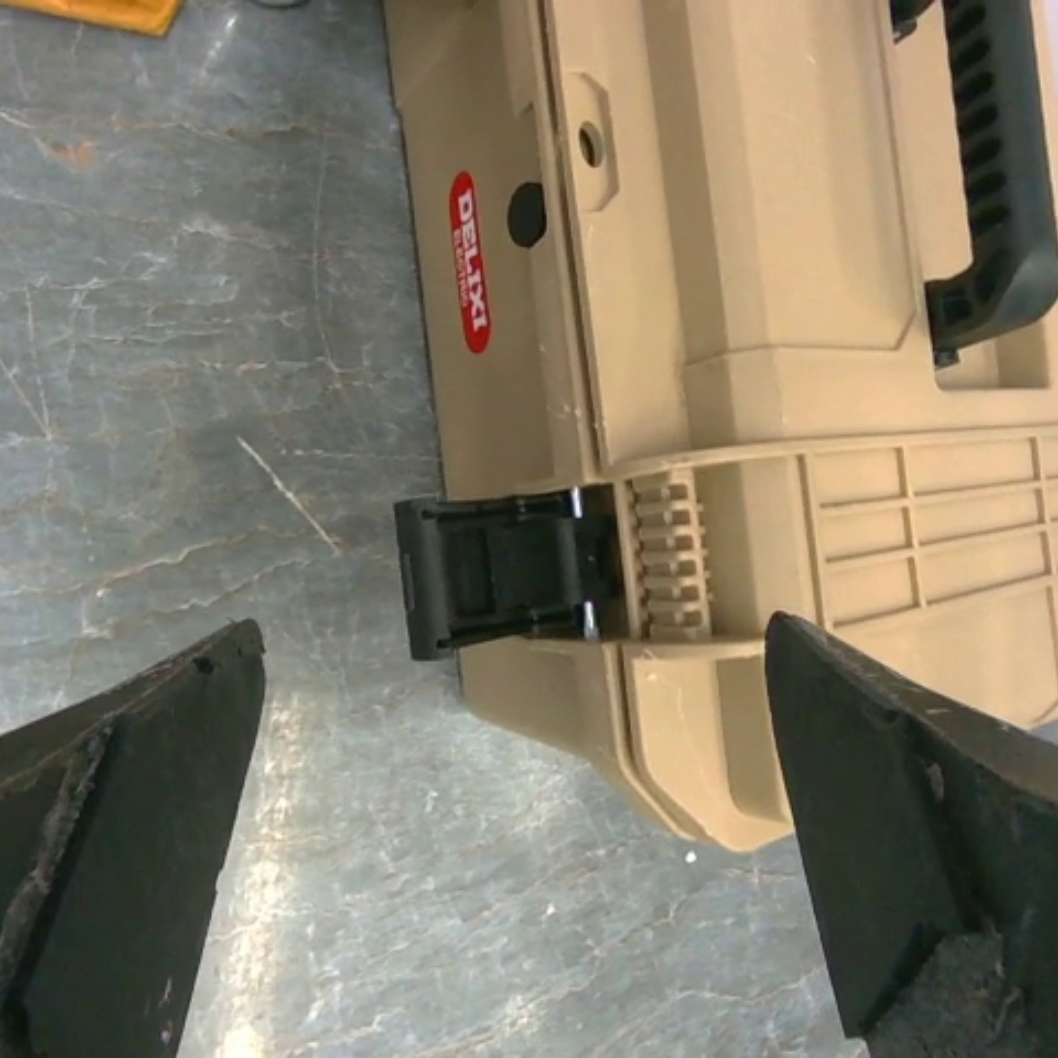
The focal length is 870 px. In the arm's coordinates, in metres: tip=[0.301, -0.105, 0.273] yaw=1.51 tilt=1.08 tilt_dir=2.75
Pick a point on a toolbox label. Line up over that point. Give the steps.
Toolbox label: pixel (470, 263)
Where the gripper would land: (205, 640)
Gap right in the picture: about 0.088 m
Gap up in the picture: about 0.162 m
Picture right, in the arm's axes = (cos(yaw), sin(yaw)) = (cos(1.51), sin(1.51)) = (0.061, 0.998)
Picture up, in the arm's axes = (-sin(yaw), cos(yaw)) = (-0.998, 0.061)
Move = gap right * picture right + gap up * picture up = 0.088 * (0.061, 0.998) + 0.162 * (-0.998, 0.061) = (-0.156, 0.098) m
Target = tip + move = (0.301, -0.105) + (-0.156, 0.098) = (0.145, -0.007) m
Distance to move = sqrt((-0.156)^2 + 0.098^2) = 0.184 m
Lined up to begin with (within 0.02 m)? 0.184 >= 0.02, so no
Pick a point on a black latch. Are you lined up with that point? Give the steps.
Black latch: pixel (519, 563)
Where the gripper would land: (205, 640)
Gap right in the picture: about 0.077 m
Gap up in the picture: about 0.027 m
Picture right, in the arm's axes = (cos(yaw), sin(yaw)) = (cos(1.51), sin(1.51)) = (0.061, 0.998)
Picture up, in the arm's axes = (-sin(yaw), cos(yaw)) = (-0.998, 0.061)
Move = gap right * picture right + gap up * picture up = 0.077 * (0.061, 0.998) + 0.027 * (-0.998, 0.061) = (-0.022, 0.078) m
Target = tip + move = (0.301, -0.105) + (-0.022, 0.078) = (0.279, -0.027) m
Distance to move = sqrt((-0.022)^2 + 0.078^2) = 0.081 m
Lined up (within 0.02 m)? 0.081 >= 0.02, so no
